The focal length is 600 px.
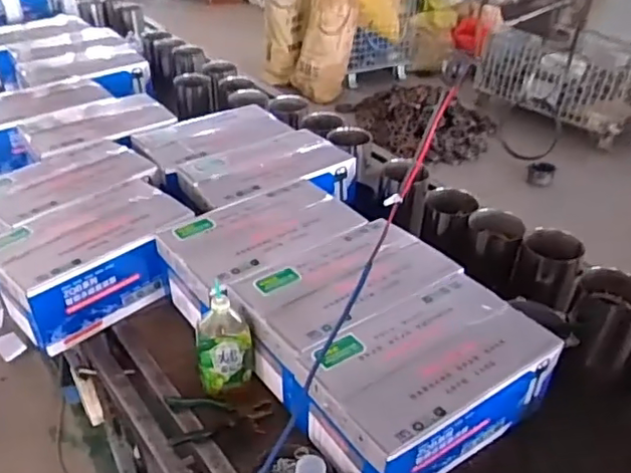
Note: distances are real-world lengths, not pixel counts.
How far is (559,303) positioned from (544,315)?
14.1cm

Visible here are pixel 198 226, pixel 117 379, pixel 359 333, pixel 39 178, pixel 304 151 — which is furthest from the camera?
pixel 304 151

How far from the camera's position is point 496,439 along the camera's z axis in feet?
3.439

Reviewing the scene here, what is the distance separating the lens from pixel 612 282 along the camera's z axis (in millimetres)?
1275

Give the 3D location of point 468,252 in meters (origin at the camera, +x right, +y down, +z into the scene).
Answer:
(0.355, 0.043, 1.431)

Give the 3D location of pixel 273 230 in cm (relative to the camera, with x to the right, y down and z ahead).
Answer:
(-9.1, -0.9, 131.0)

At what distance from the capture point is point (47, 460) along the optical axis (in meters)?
1.922

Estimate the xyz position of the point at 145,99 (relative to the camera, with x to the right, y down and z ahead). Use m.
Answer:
(-0.535, -0.419, 1.925)

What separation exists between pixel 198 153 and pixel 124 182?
0.775 feet

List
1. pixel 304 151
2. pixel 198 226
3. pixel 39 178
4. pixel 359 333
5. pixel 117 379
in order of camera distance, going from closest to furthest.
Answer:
pixel 359 333
pixel 117 379
pixel 198 226
pixel 39 178
pixel 304 151

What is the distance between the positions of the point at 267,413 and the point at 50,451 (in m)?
1.266

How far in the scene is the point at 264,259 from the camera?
1.215 meters

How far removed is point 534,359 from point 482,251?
1.352 ft

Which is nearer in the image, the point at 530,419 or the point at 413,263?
the point at 530,419

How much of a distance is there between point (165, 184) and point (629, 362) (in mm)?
1118

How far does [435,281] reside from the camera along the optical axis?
1.159m

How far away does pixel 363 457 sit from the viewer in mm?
872

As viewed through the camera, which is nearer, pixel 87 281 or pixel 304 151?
pixel 87 281

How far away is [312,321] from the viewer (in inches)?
41.78

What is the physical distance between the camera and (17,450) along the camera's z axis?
1963 mm

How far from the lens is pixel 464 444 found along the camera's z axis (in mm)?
1001

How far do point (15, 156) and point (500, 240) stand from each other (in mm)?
1362

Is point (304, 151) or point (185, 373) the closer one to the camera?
point (185, 373)
